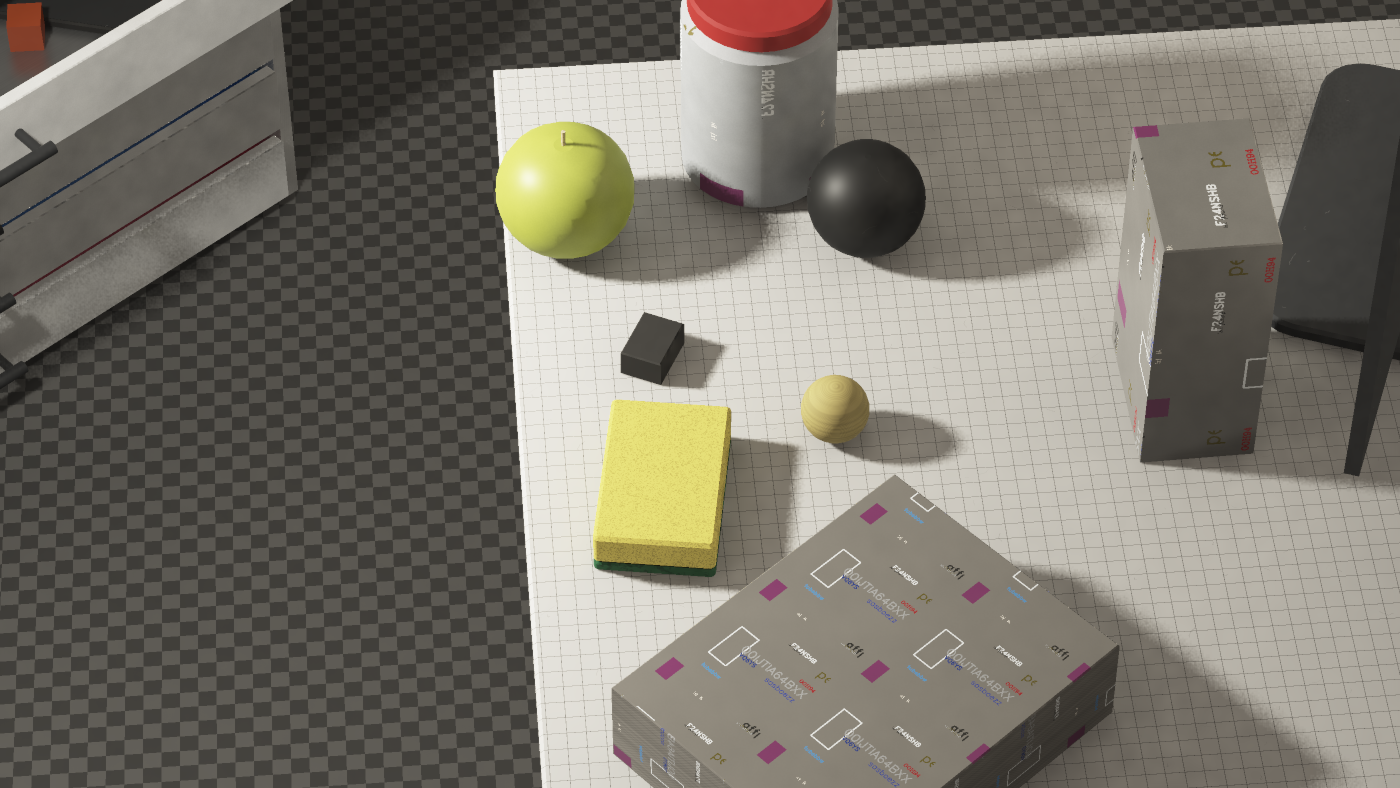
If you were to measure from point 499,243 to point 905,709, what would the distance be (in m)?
1.609

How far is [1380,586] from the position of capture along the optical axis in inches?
90.40

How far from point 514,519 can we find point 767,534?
1.219 meters

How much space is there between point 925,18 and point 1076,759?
177.4 centimetres

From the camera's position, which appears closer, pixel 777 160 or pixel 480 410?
pixel 777 160

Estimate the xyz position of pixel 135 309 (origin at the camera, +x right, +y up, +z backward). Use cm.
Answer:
(-47.7, 7.1, -368.0)

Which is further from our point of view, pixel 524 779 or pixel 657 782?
pixel 524 779

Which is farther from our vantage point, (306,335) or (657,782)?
(306,335)

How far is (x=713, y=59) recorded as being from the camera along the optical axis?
7.868 feet

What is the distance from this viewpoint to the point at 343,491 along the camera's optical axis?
11.632 feet

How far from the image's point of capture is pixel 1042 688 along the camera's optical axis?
218.0cm

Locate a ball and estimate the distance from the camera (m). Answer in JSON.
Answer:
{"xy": [866, 198], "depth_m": 2.407}

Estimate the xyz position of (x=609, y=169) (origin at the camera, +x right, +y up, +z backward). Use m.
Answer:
(-0.050, 0.125, -2.415)

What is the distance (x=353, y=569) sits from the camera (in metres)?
3.491

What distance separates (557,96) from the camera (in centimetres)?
254.3

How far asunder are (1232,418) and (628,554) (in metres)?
0.334

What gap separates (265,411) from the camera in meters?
3.604

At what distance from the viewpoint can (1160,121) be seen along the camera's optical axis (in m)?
2.528
